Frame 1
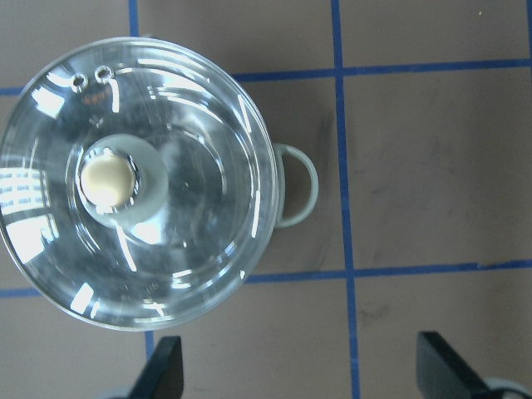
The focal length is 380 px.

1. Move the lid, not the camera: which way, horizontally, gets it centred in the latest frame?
right
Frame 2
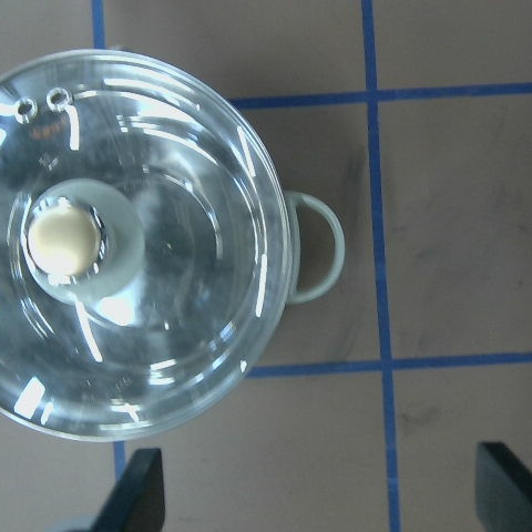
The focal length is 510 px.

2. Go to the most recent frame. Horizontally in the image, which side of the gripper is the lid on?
left
